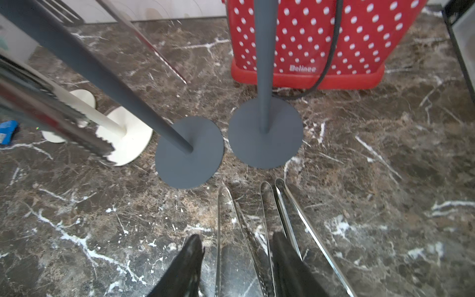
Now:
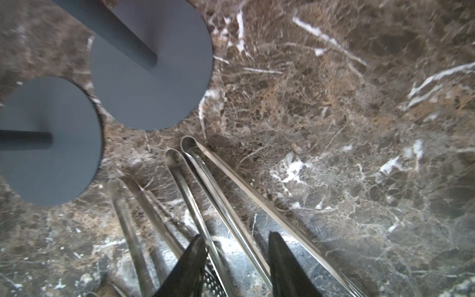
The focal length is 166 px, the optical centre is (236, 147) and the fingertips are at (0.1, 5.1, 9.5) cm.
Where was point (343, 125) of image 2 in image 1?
[381, 210]
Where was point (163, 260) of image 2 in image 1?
[230, 256]
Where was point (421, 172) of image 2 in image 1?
[442, 268]
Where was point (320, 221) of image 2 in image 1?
[355, 274]
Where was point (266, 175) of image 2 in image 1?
[321, 223]
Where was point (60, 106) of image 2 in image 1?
[204, 134]
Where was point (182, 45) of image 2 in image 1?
[285, 128]
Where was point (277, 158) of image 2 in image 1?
[331, 215]
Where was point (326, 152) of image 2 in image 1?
[367, 224]
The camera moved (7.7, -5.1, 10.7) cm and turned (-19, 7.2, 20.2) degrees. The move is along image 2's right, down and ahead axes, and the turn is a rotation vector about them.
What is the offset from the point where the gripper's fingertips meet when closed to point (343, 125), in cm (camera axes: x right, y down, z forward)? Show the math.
Same point in image 1: (381, 210)
Lens distortion: small, but non-square pixels can throw off triangulation
Depth by eye: about 16.4 cm
Right of the camera: about 10.5 cm
Down from the camera: about -2.0 cm
Offset = (right, down, depth) - fingertips = (10.5, -2.0, 16.4) - (0.1, 5.1, 9.5) = (10.4, -7.1, 6.9) cm
Would the fingertips close on that exact spot? no
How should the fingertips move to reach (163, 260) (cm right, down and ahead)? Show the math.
Same point in image 1: (230, 256)
Lens distortion: small
Corrected for the turn = (230, 256) rotated by (19, -7.2, -20.2) degrees = (236, 190)
Disparity in x = 236 - 163 = 73 px
Pixels from centre = 236 - 236 = 0 px
Depth = (focal length * move right - pixels from centre * move ahead) / disparity = (166 * 7.7 - 0 * 10.7) / 73 = (1278.2 - 0) / 73 = 1278.2 / 73 = 17.5 cm
Right of the camera: about -7.7 cm
Down from the camera: about 11.2 cm
Offset = (right, down, depth) - fingertips = (-7.7, 11.2, 17.5) - (0.1, 5.1, 9.5) = (-7.8, 6.1, 8.0) cm
Would the fingertips close on that exact spot? no
